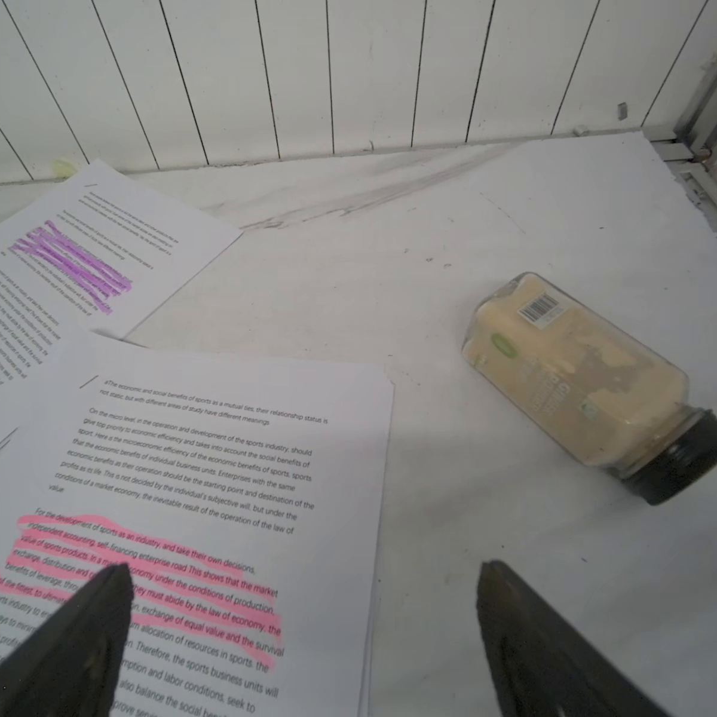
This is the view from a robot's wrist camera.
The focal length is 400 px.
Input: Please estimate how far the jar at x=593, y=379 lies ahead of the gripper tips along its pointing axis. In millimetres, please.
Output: About 90 millimetres, forward only.
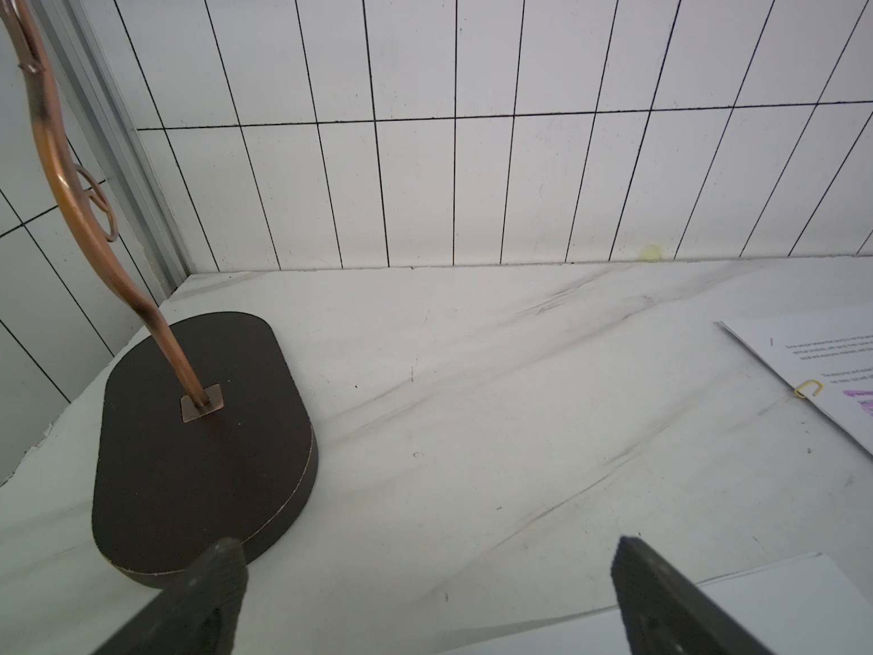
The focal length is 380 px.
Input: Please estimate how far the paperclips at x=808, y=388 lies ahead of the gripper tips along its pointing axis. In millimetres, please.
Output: About 161 millimetres, forward only.
